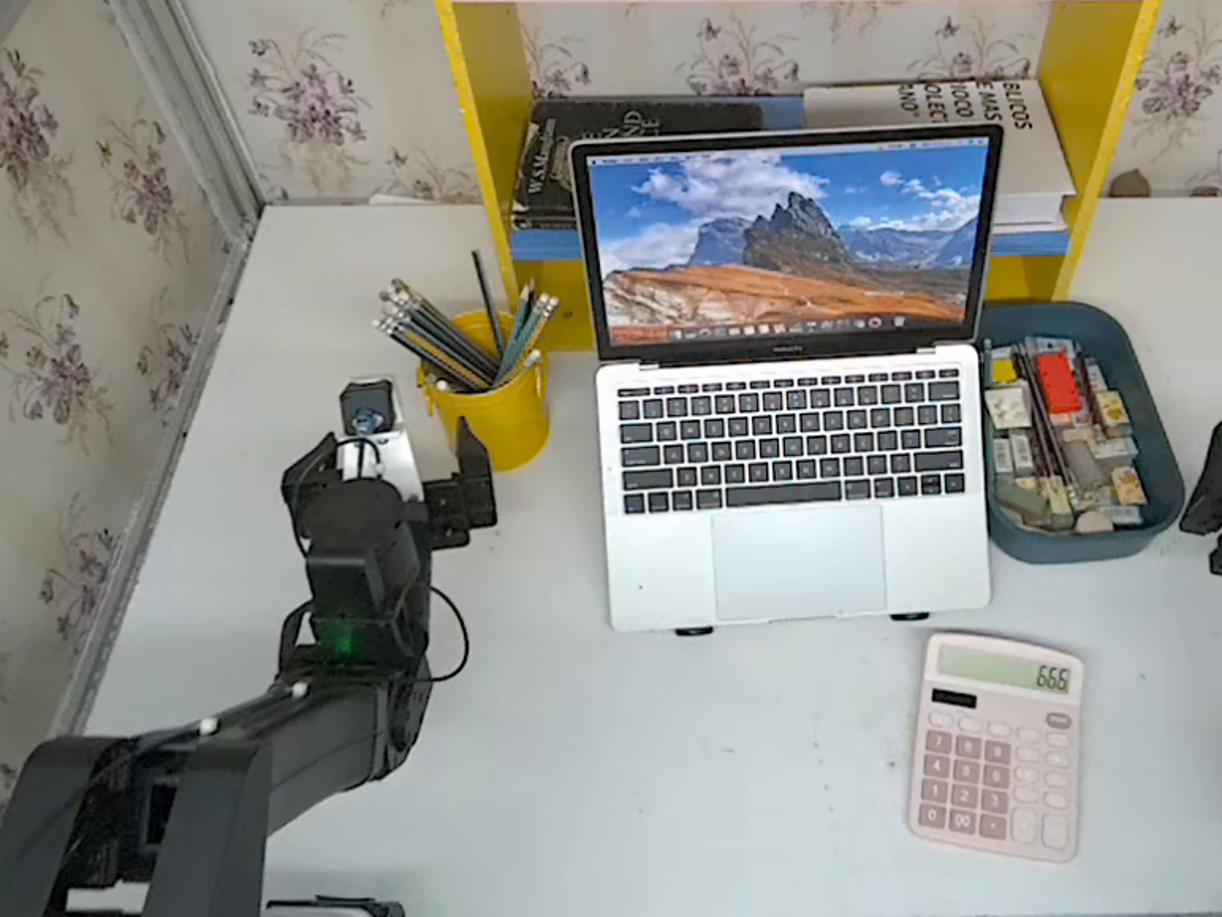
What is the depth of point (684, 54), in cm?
114.9
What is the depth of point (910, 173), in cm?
81.7
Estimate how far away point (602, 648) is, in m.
0.918
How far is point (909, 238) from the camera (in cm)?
85.3
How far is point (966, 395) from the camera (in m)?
0.928
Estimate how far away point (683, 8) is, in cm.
111.2
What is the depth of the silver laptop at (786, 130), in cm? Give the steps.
Real size: about 29.5 cm
Edges: (572, 138), (999, 121)
Size in pixels = sqrt((999 - 572)^2 + (138 - 121)^2) = 427 px
Focal length: about 1160 px
Distance = focal length * real size / size in pixels = 1160 * 29.5 / 427 = 80.1 cm
